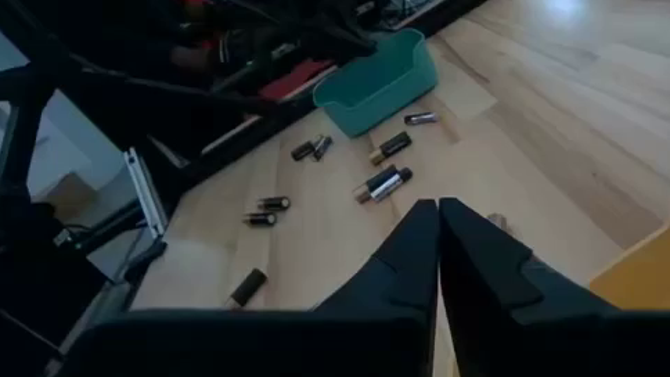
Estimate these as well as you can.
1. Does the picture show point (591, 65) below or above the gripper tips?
above
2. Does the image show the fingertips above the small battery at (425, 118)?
no
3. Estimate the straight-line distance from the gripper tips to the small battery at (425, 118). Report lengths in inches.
14.9 in
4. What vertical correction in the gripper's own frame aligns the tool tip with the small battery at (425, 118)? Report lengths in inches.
down: 3.7 in
